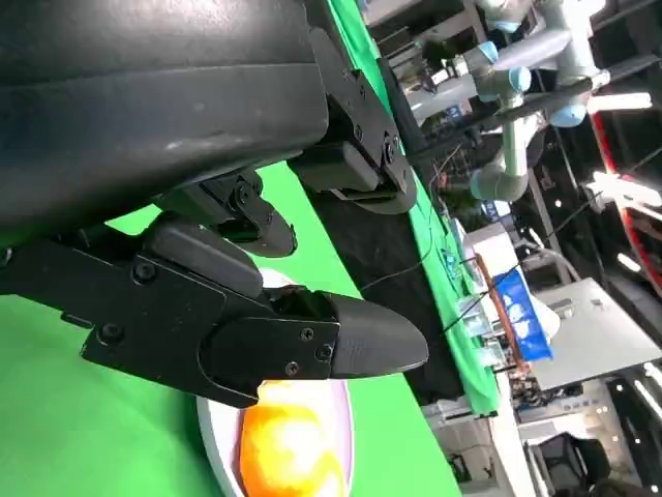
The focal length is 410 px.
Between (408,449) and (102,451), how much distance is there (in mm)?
453

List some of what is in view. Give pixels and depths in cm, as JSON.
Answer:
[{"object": "bun", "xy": [291, 448], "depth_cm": 25.0}]

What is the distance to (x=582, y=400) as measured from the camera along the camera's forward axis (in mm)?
4686

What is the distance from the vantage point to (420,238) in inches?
36.15

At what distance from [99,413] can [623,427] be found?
5563mm

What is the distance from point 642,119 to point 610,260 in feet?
5.928

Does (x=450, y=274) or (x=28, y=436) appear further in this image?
(x=450, y=274)

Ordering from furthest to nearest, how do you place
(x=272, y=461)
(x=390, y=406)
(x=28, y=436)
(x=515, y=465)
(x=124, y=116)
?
(x=515, y=465) → (x=390, y=406) → (x=272, y=461) → (x=28, y=436) → (x=124, y=116)

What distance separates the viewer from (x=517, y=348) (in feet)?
3.400

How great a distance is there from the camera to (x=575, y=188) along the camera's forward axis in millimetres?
5425

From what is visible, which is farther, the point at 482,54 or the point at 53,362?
the point at 482,54

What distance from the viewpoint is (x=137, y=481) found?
19.1 centimetres

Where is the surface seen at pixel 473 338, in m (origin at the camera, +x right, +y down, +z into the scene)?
(0.343, 0.222, 1.023)

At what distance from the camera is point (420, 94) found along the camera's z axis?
154.1 centimetres

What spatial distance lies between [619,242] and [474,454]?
13.696 ft

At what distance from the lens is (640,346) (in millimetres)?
1241

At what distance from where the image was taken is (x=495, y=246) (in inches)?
81.35

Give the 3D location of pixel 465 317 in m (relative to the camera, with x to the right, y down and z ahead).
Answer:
(0.316, 0.166, 0.997)
